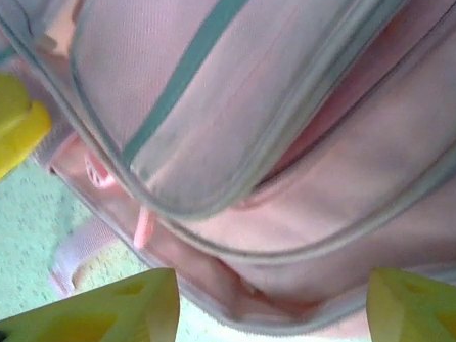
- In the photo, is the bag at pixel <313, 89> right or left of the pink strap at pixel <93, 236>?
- Right.
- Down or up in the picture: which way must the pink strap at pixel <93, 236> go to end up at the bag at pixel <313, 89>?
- Up.
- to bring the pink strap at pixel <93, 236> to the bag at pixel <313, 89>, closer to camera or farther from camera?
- Closer.
